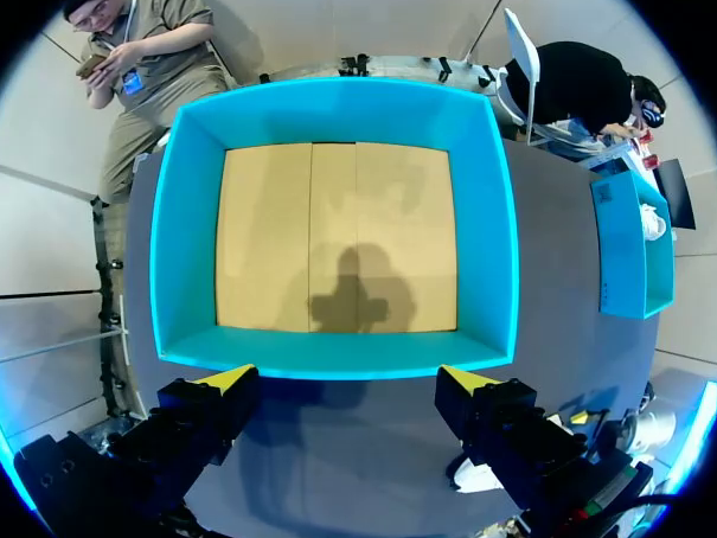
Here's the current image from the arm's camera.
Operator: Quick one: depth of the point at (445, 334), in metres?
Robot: roughly 0.320 metres
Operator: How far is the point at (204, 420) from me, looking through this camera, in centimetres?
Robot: roughly 5.4 centimetres
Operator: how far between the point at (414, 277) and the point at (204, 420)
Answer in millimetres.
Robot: roughly 315 millimetres
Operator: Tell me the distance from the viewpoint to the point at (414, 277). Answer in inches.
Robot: roughly 13.5 inches
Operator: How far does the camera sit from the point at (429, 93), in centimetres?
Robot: roughly 22.0 centimetres
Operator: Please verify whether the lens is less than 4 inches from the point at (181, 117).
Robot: nope
